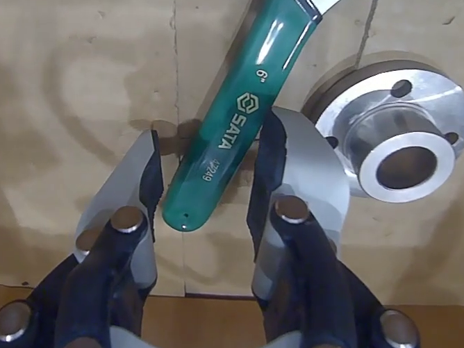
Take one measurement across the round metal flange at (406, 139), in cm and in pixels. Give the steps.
Real size ≈ 4.9 cm
Edges: (364, 67), (435, 189)
Apparent size = √((435 − 364)² + (189 − 67)²) = 141 px
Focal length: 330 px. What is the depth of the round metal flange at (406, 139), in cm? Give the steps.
Distance from the camera = focal length × real size ÷ apparent size = 330 × 4.9 ÷ 141 = 11.5 cm
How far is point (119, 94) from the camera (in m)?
0.12
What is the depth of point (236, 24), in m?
0.11
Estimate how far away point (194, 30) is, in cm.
10.9
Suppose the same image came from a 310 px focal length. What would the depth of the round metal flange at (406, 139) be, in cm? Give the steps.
Distance from the camera = focal length × real size ÷ apparent size = 310 × 4.9 ÷ 141 = 10.8 cm
